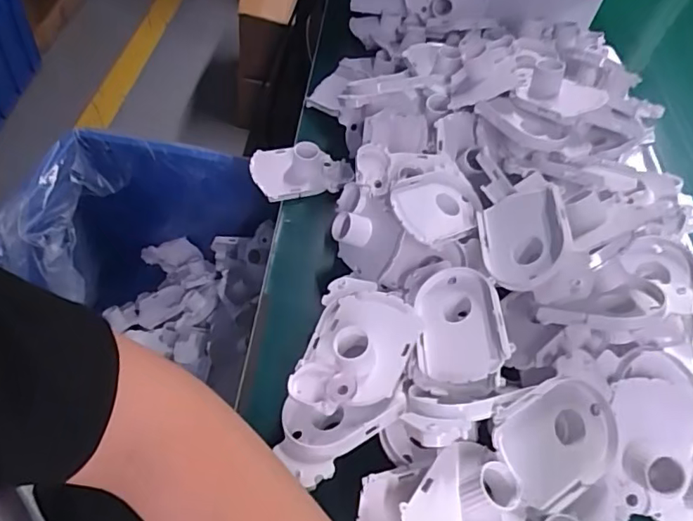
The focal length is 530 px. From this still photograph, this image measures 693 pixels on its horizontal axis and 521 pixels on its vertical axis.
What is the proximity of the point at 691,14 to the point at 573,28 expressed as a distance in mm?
866

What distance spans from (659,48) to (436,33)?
1.011 meters

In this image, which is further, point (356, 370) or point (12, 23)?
point (12, 23)

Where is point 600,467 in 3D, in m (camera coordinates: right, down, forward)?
(0.162, 0.132, 0.359)

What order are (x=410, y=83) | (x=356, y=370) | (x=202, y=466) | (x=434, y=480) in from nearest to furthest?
(x=202, y=466)
(x=434, y=480)
(x=356, y=370)
(x=410, y=83)

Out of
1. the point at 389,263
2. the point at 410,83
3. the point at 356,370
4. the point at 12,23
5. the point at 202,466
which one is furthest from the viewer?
the point at 12,23

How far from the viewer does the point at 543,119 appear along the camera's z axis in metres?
0.493

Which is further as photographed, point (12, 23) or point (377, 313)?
point (12, 23)

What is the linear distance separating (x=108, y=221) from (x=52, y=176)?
163 mm

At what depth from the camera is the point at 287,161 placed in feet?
1.790

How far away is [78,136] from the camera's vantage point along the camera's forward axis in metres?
0.736

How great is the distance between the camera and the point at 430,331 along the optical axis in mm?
410

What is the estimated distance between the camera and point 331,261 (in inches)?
19.67

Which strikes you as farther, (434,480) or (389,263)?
(389,263)

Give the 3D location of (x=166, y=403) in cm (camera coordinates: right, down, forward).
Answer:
(-10.0, 7.9, 29.5)

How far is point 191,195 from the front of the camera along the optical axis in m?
0.788

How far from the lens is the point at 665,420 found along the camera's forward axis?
38.4 centimetres

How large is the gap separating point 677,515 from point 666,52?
1.343 metres

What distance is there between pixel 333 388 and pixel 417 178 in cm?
19.3

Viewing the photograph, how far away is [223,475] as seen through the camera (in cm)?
28.5

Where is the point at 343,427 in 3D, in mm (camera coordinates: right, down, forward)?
(-3, 116, 377)

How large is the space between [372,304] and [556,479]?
0.538 feet

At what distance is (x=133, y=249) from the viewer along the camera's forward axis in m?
0.883
